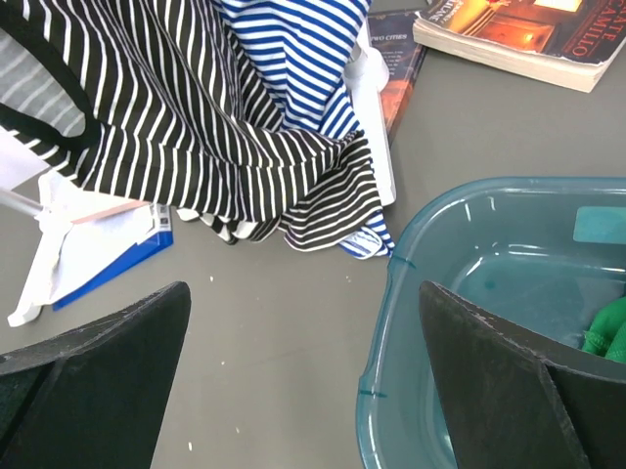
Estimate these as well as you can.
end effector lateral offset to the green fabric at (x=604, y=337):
right: 21.0 cm
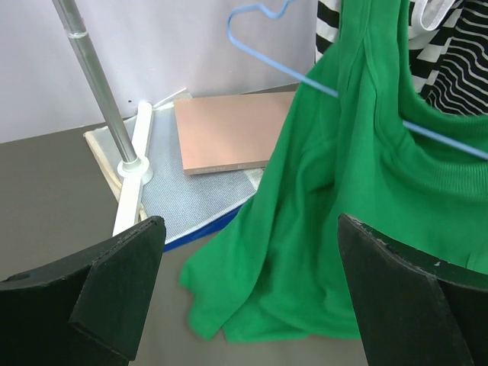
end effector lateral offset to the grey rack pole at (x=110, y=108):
left: 20.0 cm
